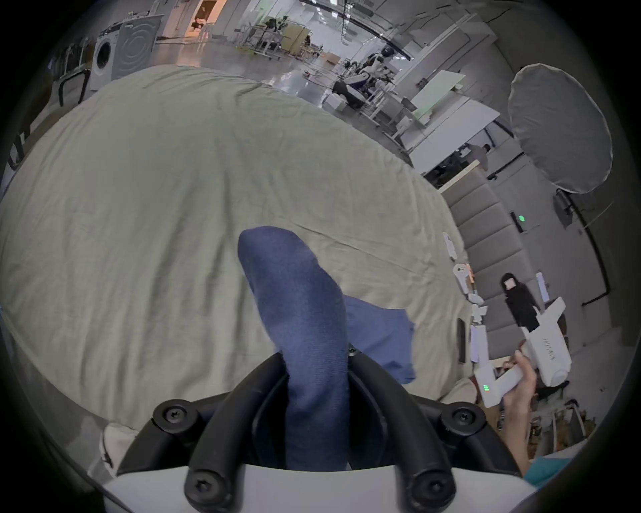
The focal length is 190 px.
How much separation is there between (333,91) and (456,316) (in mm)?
3979

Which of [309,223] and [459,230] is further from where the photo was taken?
[459,230]

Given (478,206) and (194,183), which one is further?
(478,206)

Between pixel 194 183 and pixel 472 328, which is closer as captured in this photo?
pixel 194 183

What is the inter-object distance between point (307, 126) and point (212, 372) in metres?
0.690

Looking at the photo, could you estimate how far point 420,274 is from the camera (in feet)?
1.660

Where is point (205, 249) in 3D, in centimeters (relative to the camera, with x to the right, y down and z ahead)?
(-15.6, -1.1, 22.8)

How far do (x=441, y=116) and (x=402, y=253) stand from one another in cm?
370.0

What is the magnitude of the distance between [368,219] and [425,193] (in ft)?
2.189

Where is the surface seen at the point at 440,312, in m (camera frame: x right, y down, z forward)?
(0.372, 0.169, 0.499)

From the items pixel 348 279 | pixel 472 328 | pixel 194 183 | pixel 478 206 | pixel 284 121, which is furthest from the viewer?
pixel 478 206

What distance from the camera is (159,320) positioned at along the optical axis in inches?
6.30

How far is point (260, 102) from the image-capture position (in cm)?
48.7

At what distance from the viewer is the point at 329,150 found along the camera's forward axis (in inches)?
20.97

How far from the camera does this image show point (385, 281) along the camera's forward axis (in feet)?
1.330

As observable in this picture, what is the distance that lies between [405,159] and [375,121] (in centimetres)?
123.9

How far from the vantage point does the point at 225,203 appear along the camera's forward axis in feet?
0.898

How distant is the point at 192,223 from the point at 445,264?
0.800 metres

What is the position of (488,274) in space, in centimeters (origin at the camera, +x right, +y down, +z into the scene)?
(86.9, 8.7, 73.1)

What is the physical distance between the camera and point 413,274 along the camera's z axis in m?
0.486

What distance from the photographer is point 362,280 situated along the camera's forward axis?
367mm

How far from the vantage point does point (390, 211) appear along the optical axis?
21.95 inches

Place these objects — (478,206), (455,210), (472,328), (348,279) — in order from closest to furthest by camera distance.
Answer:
(348,279), (472,328), (478,206), (455,210)
